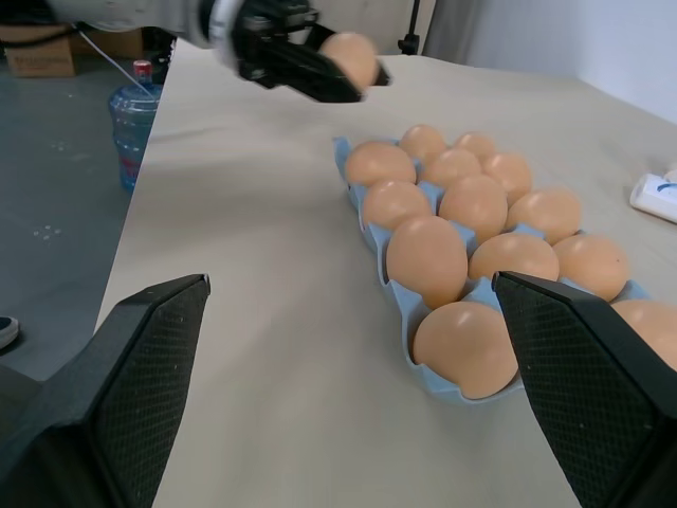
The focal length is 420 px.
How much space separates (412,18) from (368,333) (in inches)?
36.09

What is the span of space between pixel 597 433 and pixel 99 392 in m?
0.075

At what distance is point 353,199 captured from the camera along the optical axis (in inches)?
11.07

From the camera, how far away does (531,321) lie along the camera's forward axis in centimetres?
8.7

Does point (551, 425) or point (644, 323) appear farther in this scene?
point (644, 323)

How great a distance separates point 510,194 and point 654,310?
12.5 centimetres

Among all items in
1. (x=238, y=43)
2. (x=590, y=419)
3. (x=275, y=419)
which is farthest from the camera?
(x=238, y=43)

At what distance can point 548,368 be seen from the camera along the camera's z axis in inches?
3.11

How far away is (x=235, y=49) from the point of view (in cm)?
26.6

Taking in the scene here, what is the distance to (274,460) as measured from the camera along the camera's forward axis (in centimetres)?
15.7

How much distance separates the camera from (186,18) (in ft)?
0.914

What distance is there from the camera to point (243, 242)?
0.267 meters

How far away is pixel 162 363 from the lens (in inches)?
2.92

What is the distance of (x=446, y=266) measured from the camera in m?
0.196

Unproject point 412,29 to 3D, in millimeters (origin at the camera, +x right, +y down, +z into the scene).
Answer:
(181, -512, 945)

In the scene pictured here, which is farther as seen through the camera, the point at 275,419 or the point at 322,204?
the point at 322,204

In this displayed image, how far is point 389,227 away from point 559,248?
0.315 feet

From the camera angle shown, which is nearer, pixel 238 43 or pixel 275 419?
pixel 275 419

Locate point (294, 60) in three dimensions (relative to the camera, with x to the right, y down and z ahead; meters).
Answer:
(-0.024, -0.120, 0.258)

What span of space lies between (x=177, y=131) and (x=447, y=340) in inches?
13.14

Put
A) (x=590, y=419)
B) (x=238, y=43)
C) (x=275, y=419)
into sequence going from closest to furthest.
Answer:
(x=590, y=419)
(x=275, y=419)
(x=238, y=43)

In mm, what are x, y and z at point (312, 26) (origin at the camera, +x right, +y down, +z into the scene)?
(-14, -158, 289)
